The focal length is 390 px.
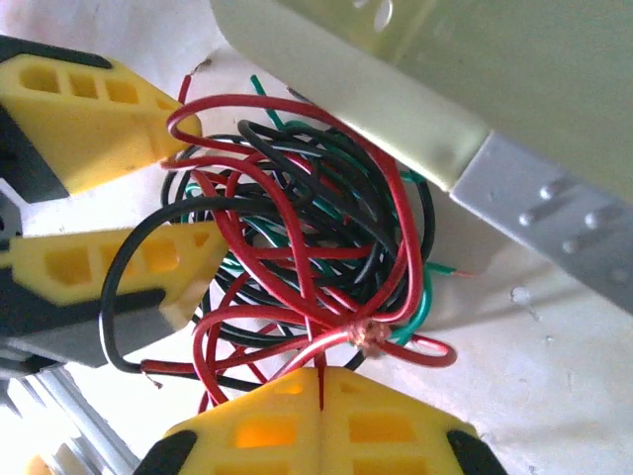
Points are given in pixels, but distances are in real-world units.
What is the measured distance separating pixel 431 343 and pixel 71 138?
0.481ft

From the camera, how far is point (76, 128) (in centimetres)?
13.0

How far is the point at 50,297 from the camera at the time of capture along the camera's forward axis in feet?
0.307

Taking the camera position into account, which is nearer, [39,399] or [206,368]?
[206,368]

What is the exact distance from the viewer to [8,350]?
0.101 m

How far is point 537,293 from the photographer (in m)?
0.126

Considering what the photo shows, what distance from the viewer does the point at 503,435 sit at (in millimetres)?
134

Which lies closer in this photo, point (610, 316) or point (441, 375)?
point (610, 316)

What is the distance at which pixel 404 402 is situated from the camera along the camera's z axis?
7.3 cm

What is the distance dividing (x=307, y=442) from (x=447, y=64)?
127mm

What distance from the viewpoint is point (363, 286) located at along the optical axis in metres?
0.132

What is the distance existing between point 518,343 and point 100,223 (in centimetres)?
22.5

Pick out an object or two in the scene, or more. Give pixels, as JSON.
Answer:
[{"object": "bare copper twist", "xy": [371, 336]}]

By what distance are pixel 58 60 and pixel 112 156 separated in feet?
0.116

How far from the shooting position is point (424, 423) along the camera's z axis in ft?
0.216

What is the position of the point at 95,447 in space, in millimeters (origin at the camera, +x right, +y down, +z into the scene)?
(-143, 133, 248)

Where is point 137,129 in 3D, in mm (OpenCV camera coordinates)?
(-65, -41, 140)
